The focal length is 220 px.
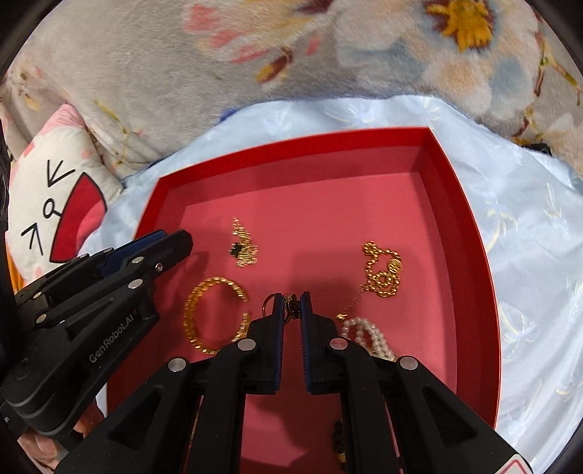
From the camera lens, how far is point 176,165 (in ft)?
0.940

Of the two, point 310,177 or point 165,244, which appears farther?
point 310,177

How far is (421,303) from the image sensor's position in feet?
0.403

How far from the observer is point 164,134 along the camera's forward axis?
0.930ft

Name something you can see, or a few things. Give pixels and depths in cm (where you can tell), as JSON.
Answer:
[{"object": "black clover", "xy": [244, 244], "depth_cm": 17.9}, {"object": "small gold ring", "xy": [268, 303]}, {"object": "pearl bracelet", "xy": [368, 335]}, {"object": "cartoon pillow", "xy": [55, 204]}, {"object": "gold bead chain", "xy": [383, 270]}, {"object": "gold bangle", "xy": [204, 317]}]

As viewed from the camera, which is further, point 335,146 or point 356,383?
point 335,146

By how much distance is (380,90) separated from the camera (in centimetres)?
17.7

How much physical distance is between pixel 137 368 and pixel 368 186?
0.800 feet

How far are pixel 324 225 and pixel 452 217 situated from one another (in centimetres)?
9.2

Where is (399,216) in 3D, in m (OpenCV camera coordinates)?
(0.079, -0.021, 0.153)

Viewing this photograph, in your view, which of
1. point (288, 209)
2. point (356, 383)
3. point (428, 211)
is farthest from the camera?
point (288, 209)

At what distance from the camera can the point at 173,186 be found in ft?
0.641

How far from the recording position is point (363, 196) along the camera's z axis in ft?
0.551

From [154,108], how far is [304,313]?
0.335 meters

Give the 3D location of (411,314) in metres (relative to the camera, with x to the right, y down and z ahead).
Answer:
(0.074, 0.043, 0.122)

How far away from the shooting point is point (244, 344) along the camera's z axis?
0.073 metres

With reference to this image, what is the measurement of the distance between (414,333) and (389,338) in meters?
0.017

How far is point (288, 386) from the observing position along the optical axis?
123 millimetres
